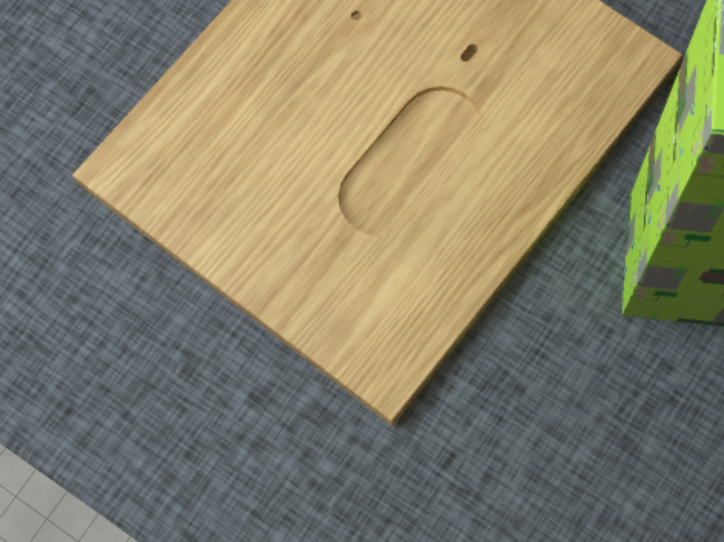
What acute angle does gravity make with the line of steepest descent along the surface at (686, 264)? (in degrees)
roughly 0°
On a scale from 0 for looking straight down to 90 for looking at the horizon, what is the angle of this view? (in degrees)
roughly 18°
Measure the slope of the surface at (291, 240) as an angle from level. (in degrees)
roughly 0°
